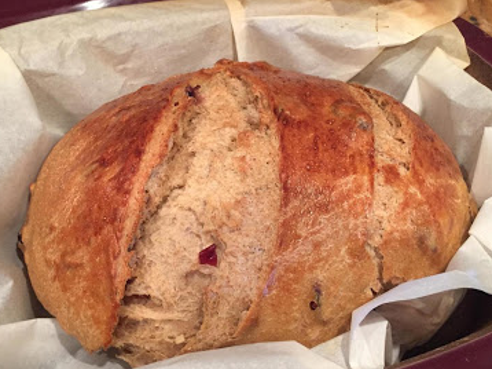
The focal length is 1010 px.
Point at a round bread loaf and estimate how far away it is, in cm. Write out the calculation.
Pixel: (237, 214)
Opposite edges: (22, 247), (459, 176)
Apparent span = √((459 − 22)² + (247 − 176)²) = 443 px
Real span ≈ 23.0 cm
Distance from the camera = focal length × real span / apparent span = 1010 × 23.0 / 443 = 52.4 cm
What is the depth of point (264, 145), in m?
0.530
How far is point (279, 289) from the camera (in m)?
0.509
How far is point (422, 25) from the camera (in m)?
0.632
